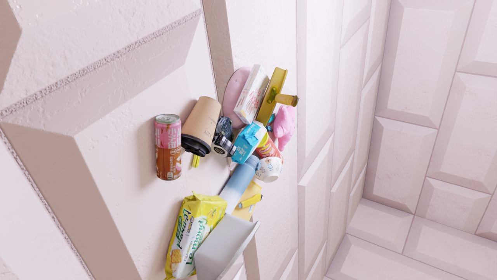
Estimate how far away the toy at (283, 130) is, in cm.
132.6
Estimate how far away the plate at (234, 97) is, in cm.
107.6
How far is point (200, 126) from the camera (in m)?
0.83
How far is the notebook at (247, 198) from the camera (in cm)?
128.0
